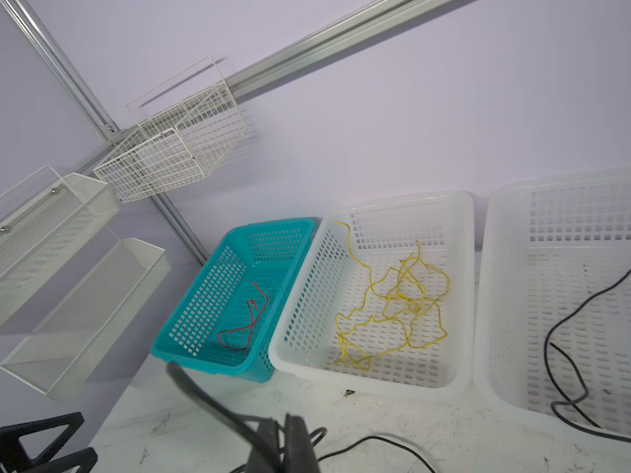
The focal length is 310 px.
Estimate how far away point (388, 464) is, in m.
0.39
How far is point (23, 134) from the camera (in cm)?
61.3
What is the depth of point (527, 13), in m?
0.35
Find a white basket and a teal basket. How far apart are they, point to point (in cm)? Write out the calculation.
White basket: at (428, 373), depth ≈ 43.2 cm
Teal basket: at (261, 252), depth ≈ 78.5 cm
Offset across the image ≈ 30.4 cm
Depth offset = 78.5 − 43.2 = 35.3 cm
Distance = √(offset across the image² + depth offset²) = √(30.4² + 35.3²) = 46.6 cm
